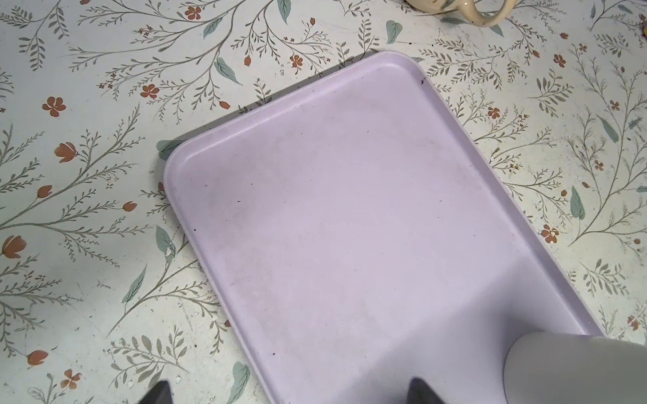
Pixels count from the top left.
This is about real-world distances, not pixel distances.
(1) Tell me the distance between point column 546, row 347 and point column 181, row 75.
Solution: It comes to 36.4 cm.
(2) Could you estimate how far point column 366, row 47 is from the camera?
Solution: 35.8 cm.
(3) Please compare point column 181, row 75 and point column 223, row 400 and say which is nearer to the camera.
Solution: That's point column 223, row 400.
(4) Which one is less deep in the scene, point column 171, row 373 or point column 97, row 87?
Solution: Point column 171, row 373 is nearer the lens.
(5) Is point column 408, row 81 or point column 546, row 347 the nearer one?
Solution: Pretty sure it's point column 546, row 347.
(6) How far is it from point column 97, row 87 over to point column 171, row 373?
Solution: About 22.3 cm, straight-line.
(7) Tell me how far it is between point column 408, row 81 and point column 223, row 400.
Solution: Somewhere around 31.6 cm.
